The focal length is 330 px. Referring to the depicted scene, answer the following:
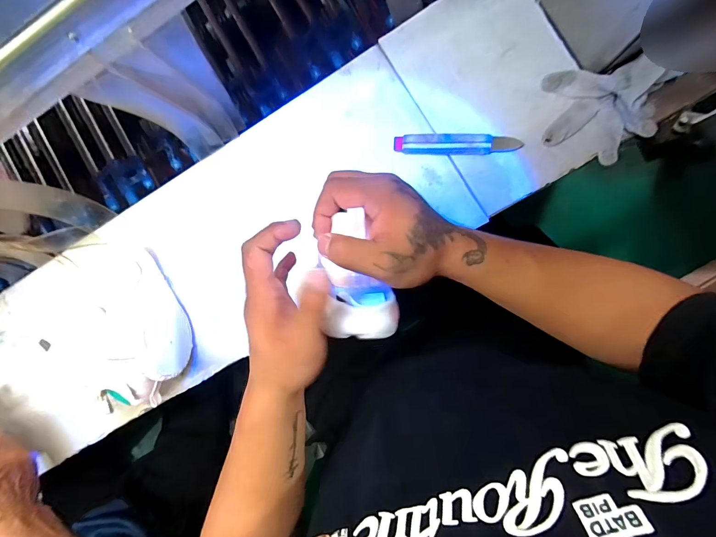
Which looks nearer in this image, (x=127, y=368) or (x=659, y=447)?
(x=659, y=447)

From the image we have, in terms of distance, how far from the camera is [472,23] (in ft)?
1.442

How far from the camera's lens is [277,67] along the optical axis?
53.7 centimetres

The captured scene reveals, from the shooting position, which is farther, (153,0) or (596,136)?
(596,136)

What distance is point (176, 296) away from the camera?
0.504m

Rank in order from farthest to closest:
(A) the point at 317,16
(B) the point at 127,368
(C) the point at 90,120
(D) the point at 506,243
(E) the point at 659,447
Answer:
(C) the point at 90,120
(A) the point at 317,16
(B) the point at 127,368
(D) the point at 506,243
(E) the point at 659,447

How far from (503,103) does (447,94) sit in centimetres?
7.6

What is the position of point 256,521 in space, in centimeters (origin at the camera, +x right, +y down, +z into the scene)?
(-9.3, 23.2, 30.1)

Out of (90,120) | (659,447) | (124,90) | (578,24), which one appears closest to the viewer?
(659,447)

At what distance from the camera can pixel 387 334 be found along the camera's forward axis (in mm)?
283

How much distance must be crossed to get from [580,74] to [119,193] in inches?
28.44

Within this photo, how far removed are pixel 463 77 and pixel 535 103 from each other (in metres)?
0.102

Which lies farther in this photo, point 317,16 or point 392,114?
point 317,16

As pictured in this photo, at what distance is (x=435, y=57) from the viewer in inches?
17.79

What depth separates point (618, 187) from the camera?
119.0 cm

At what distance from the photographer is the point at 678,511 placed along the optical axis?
6.39 inches

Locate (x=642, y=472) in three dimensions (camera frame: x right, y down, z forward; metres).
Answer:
(0.159, 0.114, 0.184)

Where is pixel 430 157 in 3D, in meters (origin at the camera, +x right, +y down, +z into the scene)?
(0.099, -0.152, 0.450)

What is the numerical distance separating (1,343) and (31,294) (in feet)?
0.358

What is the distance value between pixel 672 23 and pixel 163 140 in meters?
0.751

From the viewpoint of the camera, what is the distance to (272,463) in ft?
0.971

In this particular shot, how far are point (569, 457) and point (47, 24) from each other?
49.4 cm

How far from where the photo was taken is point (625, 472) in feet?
0.608
